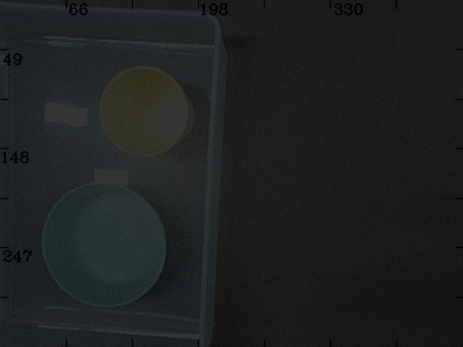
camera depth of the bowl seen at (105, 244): 0.604 m
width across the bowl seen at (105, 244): 0.119 m
